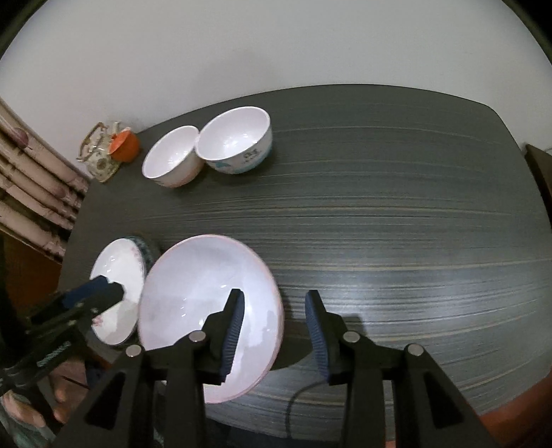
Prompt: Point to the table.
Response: column 384, row 223

